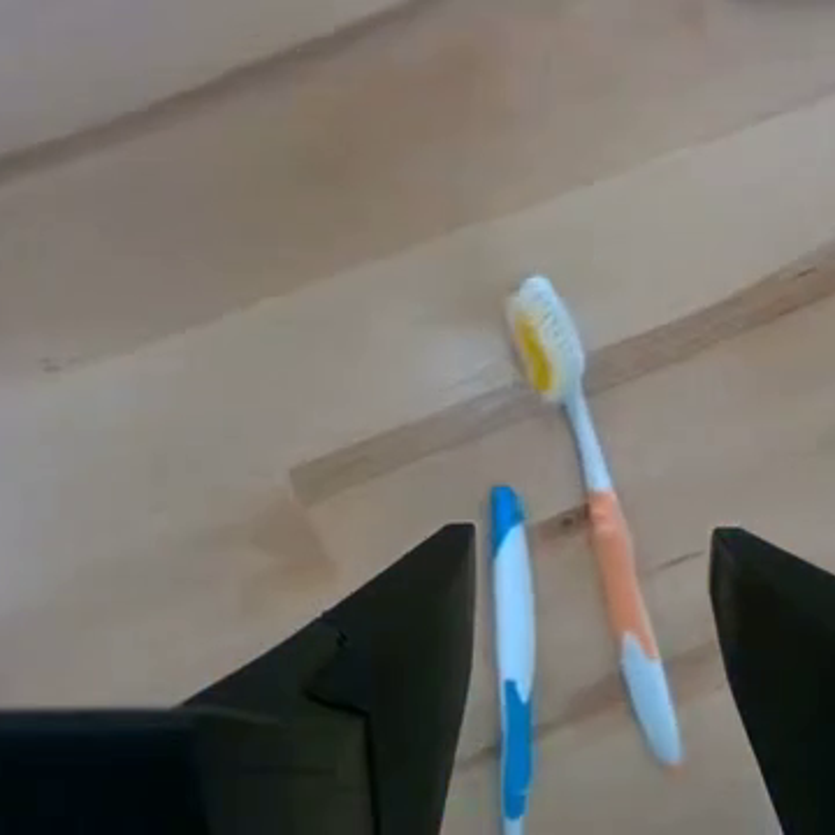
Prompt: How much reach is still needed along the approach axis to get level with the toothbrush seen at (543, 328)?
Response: Around 10.1 centimetres.

